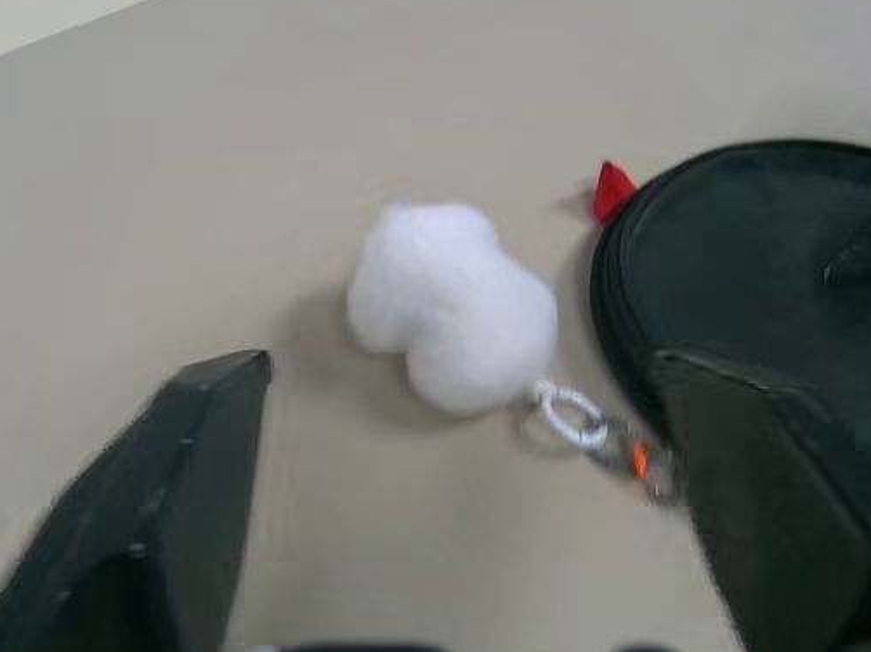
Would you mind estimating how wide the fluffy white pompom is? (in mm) Measured across, the fluffy white pompom comes to 43 mm.
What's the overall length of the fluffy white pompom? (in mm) Taking its longest dimension, the fluffy white pompom measures about 65 mm.
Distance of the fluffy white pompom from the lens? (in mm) The fluffy white pompom is at a depth of 191 mm.
